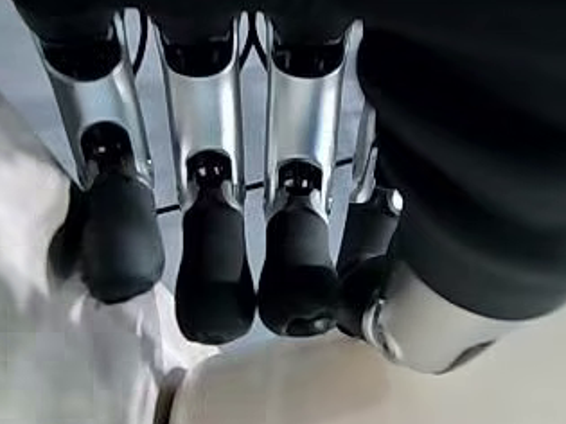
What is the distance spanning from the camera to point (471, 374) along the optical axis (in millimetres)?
118

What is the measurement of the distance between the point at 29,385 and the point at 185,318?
0.126 ft

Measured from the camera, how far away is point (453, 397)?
0.381ft

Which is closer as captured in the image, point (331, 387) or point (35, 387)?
point (35, 387)

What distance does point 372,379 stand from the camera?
0.124 m

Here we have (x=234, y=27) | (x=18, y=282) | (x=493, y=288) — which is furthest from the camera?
(x=234, y=27)

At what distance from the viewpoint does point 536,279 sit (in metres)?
0.075

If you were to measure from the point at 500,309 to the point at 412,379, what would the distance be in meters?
0.043

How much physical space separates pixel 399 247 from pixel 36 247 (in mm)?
72

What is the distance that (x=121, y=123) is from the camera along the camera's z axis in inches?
5.37

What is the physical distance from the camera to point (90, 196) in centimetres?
13.4

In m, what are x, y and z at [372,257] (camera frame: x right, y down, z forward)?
(0.020, 0.010, 0.122)

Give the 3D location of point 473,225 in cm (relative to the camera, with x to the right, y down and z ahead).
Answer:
(2.5, 0.2, 7.4)

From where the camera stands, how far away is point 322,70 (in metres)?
0.127

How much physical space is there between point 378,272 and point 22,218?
0.072m

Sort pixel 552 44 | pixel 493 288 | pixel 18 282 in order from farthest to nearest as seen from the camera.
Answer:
pixel 18 282 > pixel 493 288 > pixel 552 44

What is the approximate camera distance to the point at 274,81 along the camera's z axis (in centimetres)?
13.3

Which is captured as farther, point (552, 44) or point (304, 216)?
point (304, 216)

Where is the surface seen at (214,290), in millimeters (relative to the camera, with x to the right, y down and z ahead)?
(-16, 18, 128)

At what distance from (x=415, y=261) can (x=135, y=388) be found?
3.14 inches

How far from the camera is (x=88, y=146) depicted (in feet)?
0.444

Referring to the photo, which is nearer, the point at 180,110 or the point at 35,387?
the point at 35,387

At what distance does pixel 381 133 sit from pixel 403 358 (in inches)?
2.00
